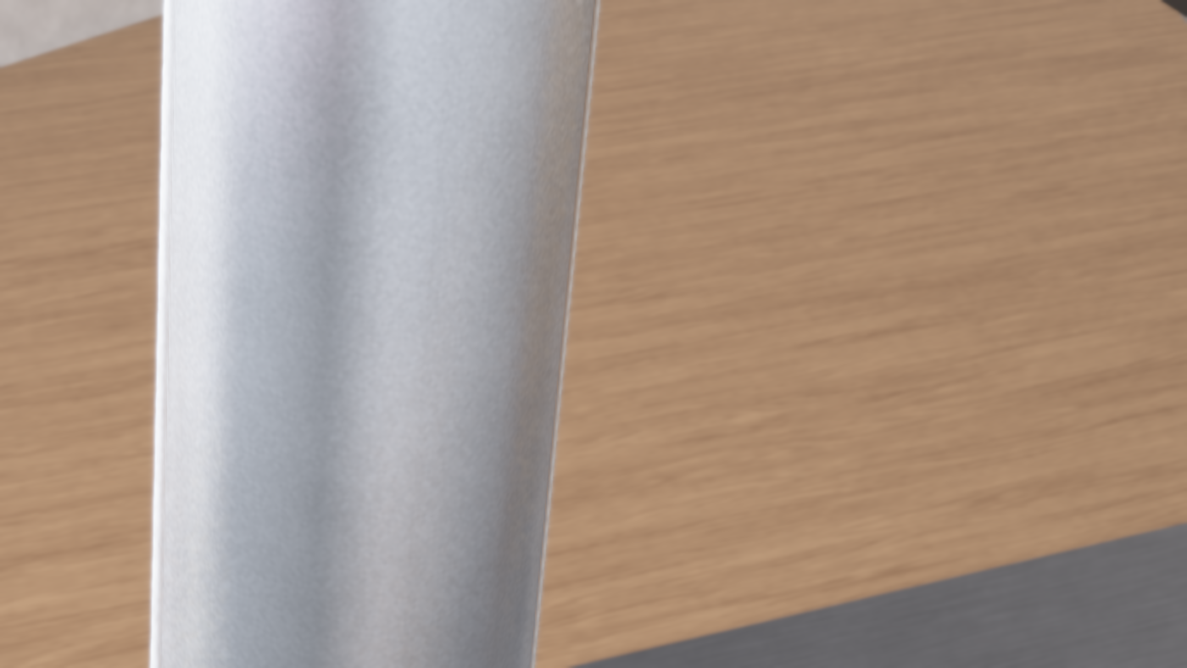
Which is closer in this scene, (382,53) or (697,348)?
(382,53)

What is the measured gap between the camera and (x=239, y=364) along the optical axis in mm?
188

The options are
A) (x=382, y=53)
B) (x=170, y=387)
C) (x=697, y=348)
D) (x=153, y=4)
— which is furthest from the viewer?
(x=153, y=4)

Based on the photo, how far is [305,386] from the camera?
7.33 inches

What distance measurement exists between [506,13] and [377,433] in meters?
0.05

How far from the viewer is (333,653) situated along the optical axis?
196 millimetres

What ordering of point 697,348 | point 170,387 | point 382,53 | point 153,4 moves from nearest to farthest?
point 382,53
point 170,387
point 697,348
point 153,4

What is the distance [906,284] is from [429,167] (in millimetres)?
2424

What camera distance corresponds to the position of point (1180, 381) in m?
2.27

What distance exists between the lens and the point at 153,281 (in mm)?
2641

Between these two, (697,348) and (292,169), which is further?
(697,348)

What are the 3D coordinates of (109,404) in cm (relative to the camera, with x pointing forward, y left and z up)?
(230.4, 64.4, -9.4)

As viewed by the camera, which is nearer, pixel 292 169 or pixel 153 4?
pixel 292 169

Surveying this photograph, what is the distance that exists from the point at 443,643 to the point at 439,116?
0.06 meters

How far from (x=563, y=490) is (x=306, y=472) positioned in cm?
190.2

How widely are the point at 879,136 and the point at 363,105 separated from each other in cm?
298.0

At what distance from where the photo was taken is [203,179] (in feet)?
0.61

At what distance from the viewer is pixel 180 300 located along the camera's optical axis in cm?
19.3

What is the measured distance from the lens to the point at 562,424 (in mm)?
2223

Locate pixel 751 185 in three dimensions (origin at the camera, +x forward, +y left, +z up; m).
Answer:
(2.910, -0.266, 0.250)

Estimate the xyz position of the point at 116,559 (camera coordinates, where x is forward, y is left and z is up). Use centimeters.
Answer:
(198.2, 54.6, -25.8)

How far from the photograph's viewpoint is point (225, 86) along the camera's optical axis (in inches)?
7.10

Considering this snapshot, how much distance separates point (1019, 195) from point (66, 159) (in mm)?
1670
